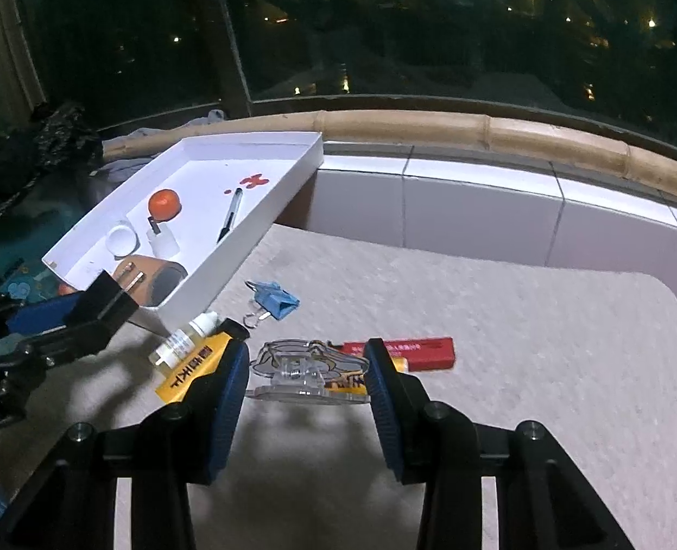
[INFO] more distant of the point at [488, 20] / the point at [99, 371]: The point at [488, 20]
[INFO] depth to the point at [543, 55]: 0.299 m
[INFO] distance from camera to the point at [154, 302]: 0.217 m
